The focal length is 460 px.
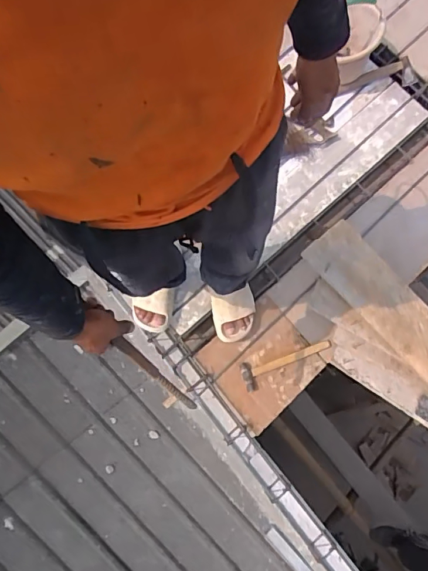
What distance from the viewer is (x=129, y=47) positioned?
0.772 ft

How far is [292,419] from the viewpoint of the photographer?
2835 millimetres

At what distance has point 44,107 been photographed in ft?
0.792

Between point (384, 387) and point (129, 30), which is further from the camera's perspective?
point (384, 387)

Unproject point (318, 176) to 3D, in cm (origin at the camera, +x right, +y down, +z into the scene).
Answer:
(35.7, -37.3, 156.7)

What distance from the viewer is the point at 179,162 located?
404 mm

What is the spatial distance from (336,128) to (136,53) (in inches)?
59.09

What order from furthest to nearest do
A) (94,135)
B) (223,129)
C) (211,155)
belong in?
(211,155) → (223,129) → (94,135)

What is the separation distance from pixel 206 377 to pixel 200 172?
1027 millimetres

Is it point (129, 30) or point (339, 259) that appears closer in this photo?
point (129, 30)

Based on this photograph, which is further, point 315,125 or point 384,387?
point 315,125

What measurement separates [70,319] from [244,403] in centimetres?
87.6

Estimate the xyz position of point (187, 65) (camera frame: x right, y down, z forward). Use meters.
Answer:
(-0.015, -0.130, 0.270)

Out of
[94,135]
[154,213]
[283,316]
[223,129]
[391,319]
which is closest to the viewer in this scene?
[94,135]

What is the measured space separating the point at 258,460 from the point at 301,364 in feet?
1.064

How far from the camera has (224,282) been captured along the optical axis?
50.28 inches

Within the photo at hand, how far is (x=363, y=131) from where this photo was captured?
1610mm

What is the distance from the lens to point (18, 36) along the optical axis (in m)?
0.205

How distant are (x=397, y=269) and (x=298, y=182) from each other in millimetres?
440

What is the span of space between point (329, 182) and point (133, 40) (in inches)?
55.71

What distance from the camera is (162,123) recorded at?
318mm

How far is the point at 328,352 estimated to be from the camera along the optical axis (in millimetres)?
1411

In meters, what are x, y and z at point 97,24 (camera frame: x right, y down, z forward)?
(-0.055, -0.123, 0.216)
